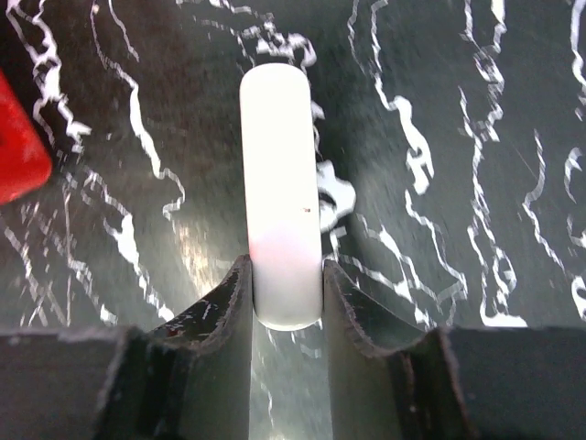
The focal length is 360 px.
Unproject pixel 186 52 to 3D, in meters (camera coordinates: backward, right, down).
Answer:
(-0.193, -0.060, -0.093)

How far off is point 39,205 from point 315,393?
210 millimetres

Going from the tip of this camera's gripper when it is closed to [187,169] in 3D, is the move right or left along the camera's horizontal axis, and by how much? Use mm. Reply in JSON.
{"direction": "left", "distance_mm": 61}

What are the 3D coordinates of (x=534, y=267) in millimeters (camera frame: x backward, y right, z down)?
(-213, 143, 26)

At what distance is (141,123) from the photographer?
7.95 inches

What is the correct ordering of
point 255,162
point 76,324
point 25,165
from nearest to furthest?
point 255,162
point 25,165
point 76,324

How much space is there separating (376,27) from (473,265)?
0.477ft

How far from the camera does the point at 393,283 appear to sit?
0.717 feet

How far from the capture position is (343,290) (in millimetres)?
107

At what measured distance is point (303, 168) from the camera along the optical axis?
0.434 ft

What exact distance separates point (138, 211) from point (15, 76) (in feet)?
0.324

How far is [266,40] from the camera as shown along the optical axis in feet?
0.623

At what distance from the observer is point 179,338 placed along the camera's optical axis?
7.2cm

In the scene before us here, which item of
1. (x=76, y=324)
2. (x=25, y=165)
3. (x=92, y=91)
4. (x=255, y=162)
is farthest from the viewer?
(x=76, y=324)

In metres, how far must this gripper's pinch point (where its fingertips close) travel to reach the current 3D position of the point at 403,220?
0.091

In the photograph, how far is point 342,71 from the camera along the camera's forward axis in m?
0.192

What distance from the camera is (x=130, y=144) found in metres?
0.205

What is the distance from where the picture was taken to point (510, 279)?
0.215 metres

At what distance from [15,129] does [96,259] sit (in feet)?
0.275

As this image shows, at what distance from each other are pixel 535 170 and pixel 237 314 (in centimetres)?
19.3

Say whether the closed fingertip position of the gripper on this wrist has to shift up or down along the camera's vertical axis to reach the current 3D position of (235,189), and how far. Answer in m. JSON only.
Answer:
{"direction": "up", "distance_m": 0.039}

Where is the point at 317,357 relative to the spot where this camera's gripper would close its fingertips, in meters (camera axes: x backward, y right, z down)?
(-0.083, 0.015, 0.067)

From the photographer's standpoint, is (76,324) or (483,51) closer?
(483,51)

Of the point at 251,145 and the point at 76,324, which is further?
the point at 76,324

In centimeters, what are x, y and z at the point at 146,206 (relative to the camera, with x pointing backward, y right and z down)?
(-21.3, -8.9, -1.0)

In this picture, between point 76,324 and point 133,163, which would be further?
point 76,324
